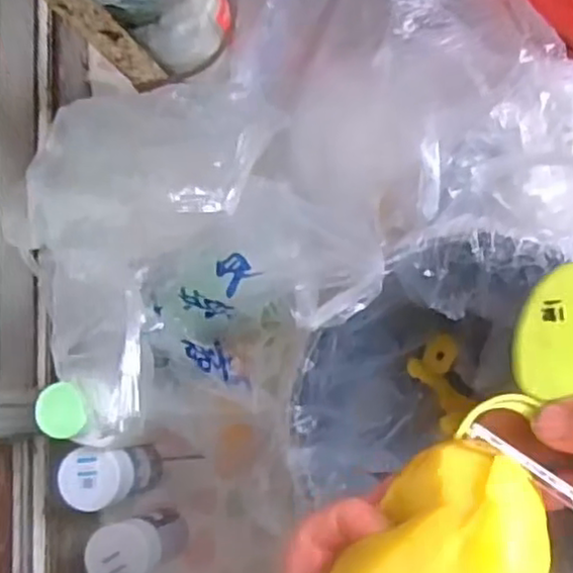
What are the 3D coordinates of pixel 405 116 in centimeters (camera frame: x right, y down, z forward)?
(8.5, -11.9, 48.5)

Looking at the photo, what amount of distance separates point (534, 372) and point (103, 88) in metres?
0.605

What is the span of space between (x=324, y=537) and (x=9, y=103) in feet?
1.720

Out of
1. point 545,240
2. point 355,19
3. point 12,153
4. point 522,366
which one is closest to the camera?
point 522,366

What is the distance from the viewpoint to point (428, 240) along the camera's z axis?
0.397m

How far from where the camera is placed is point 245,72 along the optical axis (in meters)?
0.561

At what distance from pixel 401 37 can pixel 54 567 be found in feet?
1.684

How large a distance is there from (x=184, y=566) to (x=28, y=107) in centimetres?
43.5

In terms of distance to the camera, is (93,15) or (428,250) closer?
(428,250)

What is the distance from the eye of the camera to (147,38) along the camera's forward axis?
1.666 feet

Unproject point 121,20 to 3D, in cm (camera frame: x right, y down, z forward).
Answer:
(-10.5, -17.4, 48.3)

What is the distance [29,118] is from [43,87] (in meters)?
0.037

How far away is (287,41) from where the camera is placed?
1.829 feet

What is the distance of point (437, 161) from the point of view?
467mm

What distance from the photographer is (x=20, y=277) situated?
613 millimetres

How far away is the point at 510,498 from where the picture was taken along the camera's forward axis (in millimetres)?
215

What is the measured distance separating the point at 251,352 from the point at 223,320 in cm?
2.8

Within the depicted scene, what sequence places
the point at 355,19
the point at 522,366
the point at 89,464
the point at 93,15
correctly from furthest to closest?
the point at 89,464 → the point at 355,19 → the point at 93,15 → the point at 522,366

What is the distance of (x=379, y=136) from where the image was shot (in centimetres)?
51.1

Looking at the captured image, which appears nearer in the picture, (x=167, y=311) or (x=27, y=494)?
(x=167, y=311)

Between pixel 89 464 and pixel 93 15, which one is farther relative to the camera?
pixel 89 464

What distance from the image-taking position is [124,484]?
0.560m

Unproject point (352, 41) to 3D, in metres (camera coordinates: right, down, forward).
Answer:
(0.051, -0.181, 0.521)
